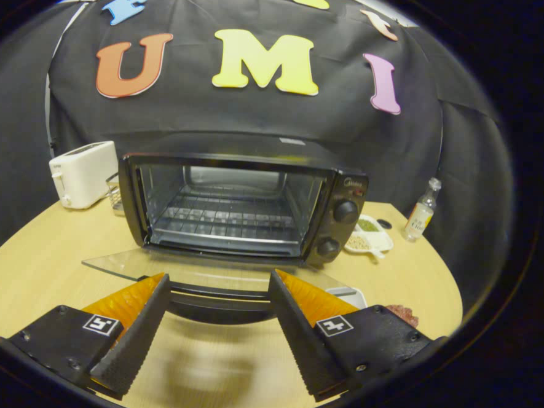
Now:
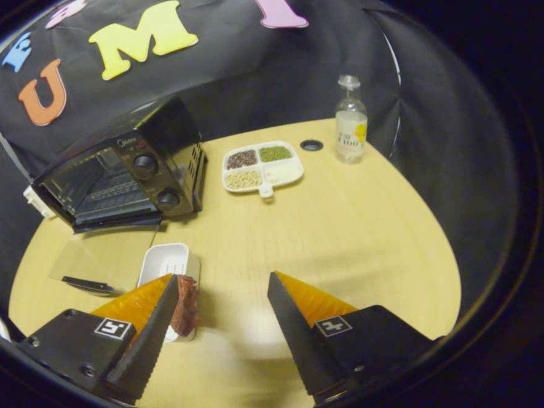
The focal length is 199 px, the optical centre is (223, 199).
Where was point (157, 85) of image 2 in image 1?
[262, 118]
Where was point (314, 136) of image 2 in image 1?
[383, 216]
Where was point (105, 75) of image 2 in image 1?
[216, 80]
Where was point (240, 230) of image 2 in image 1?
[362, 283]
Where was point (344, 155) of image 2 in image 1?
[408, 235]
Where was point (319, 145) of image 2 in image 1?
[388, 225]
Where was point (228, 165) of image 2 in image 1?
hidden
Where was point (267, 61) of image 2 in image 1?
[360, 137]
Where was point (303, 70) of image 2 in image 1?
[378, 153]
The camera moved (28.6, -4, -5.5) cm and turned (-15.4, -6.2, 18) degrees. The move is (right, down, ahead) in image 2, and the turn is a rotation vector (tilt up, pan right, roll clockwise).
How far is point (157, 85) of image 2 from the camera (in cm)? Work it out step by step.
Match in image 1: (262, 118)
Lens distortion: too large to triangulate
Estimated depth: about 51.2 cm
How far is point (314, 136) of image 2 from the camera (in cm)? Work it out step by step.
Match in image 1: (383, 216)
Lens distortion: too large to triangulate
Estimated depth: about 45.7 cm
